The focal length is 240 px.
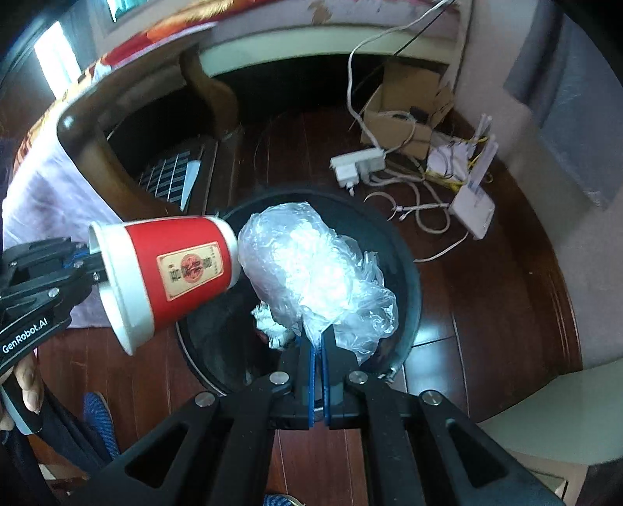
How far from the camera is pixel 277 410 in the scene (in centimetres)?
6.6

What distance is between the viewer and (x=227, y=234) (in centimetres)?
13.6

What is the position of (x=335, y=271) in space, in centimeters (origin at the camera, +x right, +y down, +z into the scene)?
(0.9, 0.2, 10.2)

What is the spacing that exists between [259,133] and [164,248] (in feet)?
2.533

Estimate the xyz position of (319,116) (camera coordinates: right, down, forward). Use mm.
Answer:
(18, -539, 727)

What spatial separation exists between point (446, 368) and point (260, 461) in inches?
18.06

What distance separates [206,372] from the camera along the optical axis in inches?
7.37

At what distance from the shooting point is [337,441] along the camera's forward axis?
347 millimetres

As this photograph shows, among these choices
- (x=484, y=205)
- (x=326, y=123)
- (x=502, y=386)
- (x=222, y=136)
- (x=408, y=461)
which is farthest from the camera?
(x=326, y=123)

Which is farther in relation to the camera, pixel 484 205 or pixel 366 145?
pixel 366 145

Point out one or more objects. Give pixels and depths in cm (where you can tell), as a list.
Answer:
- cup (175,272): 9.6 cm
- white router (473,210): 46.9 cm
- crumpled clear plastic bag (311,264)

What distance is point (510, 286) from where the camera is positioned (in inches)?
16.72

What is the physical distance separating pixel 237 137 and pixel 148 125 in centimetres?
32.5

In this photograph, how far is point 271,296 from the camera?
10.0 centimetres

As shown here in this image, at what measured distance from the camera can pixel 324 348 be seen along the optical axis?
0.094m

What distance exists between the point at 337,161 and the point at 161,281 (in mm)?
540

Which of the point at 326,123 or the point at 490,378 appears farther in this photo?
the point at 326,123

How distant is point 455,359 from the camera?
0.388 meters
